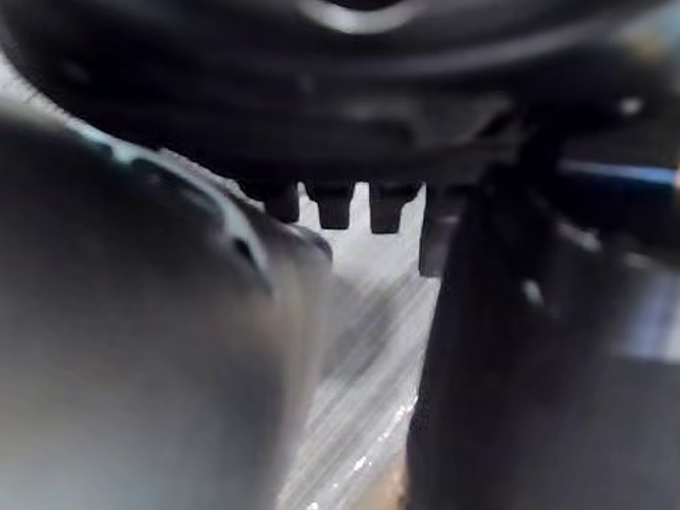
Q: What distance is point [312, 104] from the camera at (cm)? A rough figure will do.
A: 5
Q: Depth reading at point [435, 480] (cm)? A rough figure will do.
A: 6
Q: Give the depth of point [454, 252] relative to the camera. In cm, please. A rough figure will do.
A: 6
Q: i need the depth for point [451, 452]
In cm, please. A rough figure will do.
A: 6
